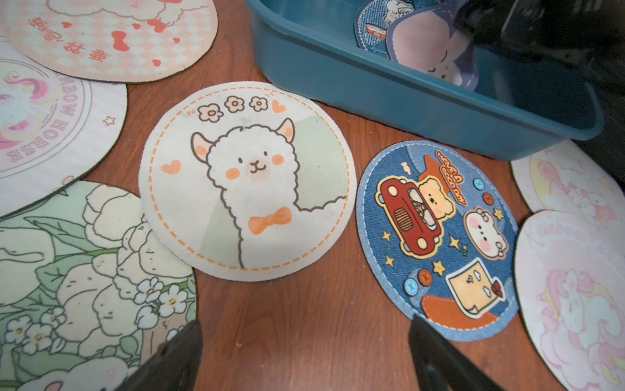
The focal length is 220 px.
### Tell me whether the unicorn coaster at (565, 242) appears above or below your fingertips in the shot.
The unicorn coaster at (565, 242) appears above the fingertips in the shot.

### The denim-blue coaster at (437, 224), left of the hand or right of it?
To line up with the denim-blue coaster at (437, 224), the gripper must shift right.

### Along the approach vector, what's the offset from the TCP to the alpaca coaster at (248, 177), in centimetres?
The fingertips would draw even with the alpaca coaster at (248, 177) after a forward move of 11.0 cm.

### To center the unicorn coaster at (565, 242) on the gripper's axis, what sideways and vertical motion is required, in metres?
To center the unicorn coaster at (565, 242) on the tool axis, the gripper moves 0.280 m to the right and 0.057 m down.

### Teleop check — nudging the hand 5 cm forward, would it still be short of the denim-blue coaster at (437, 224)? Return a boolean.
true

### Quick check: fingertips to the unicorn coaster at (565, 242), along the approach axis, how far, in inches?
In the pointing direction, the distance still to close between the jaws and the unicorn coaster at (565, 242) is 5.1 in.

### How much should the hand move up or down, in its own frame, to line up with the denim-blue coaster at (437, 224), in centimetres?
The TCP, moving up or down in gripper coordinates to center on the denim-blue coaster at (437, 224), needs to go 2.6 cm down.

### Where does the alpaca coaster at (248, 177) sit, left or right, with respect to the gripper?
The lateral correction needed for the alpaca coaster at (248, 177) is to the left.

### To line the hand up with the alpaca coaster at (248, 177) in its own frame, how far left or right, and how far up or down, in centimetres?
The sideways and vertical offset from the gripper's axis to the alpaca coaster at (248, 177) is 5.0 cm to the left and 2.2 cm up.

